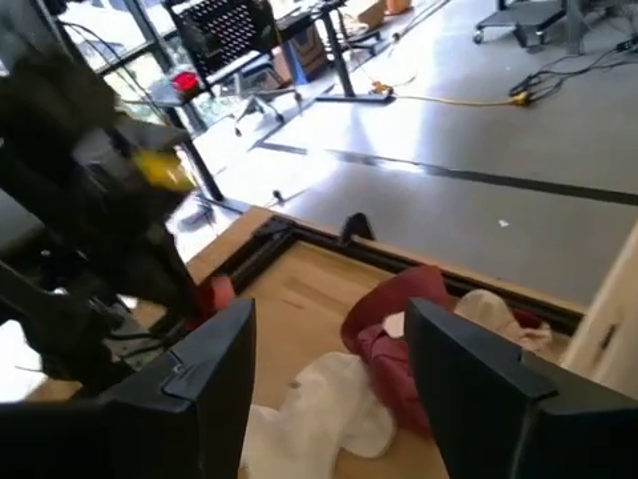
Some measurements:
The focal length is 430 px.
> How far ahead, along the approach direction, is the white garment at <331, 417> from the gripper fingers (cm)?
25.6 centimetres.
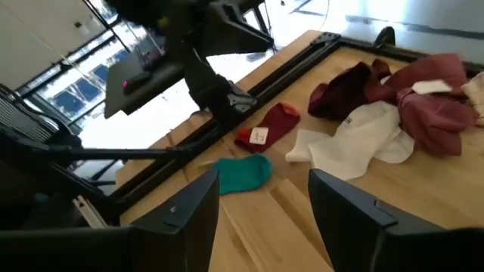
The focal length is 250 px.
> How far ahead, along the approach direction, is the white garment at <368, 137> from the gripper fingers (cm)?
28.5 centimetres.
